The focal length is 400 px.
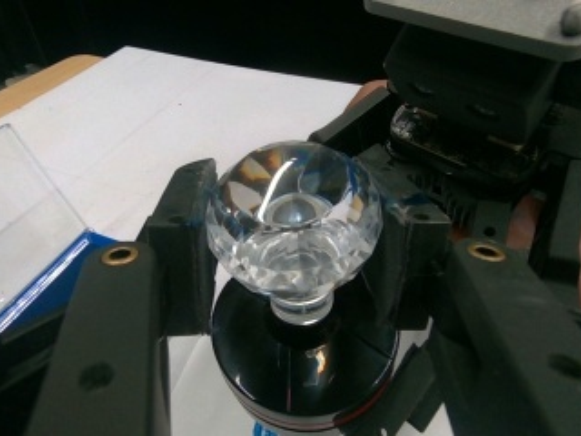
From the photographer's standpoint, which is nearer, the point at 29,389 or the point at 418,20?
the point at 29,389

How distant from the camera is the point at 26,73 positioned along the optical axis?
1.95 m

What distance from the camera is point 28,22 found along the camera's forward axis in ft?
3.91

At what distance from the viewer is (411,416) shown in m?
0.12

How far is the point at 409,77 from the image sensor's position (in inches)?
4.42

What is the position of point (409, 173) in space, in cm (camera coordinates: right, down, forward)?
(4.3, -1.6, 14.7)

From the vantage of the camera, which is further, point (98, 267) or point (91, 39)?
point (91, 39)

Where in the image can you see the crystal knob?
(291, 226)

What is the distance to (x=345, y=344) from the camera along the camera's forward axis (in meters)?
0.10

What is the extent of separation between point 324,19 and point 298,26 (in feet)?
0.18

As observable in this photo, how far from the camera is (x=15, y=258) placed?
0.27 metres

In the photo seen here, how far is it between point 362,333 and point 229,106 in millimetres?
389

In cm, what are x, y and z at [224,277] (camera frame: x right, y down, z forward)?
(-4.6, 4.0, 26.6)

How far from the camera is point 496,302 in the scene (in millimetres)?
66

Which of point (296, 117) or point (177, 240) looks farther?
point (296, 117)

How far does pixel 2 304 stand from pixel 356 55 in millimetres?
706

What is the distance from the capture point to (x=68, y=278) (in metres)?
0.24
